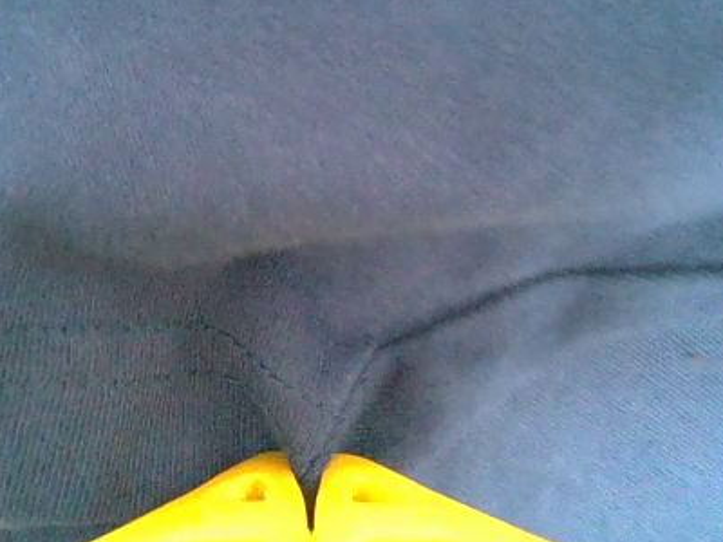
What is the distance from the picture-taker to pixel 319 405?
0.102 m

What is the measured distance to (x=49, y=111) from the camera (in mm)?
86

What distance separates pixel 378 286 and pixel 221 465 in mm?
34

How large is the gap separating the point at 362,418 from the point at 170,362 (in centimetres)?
2.9

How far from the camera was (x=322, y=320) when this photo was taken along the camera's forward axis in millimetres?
103

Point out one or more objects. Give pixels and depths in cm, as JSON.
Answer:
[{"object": "shirt", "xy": [371, 65], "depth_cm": 9.3}]

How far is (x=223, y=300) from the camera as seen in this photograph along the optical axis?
100mm

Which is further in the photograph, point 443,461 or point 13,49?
point 443,461

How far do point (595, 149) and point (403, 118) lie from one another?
2.7cm

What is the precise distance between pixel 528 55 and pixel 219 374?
6.1cm

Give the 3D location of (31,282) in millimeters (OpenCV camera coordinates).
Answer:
(-45, 2, 93)

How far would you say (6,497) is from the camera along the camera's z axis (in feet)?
0.304

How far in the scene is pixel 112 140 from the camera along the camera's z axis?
0.087 m

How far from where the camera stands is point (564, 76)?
97 millimetres

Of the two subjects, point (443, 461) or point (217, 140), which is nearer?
point (217, 140)

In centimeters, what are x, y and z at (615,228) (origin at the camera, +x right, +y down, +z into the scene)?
(3.7, -0.6, 10.5)

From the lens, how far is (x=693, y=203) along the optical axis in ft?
0.346
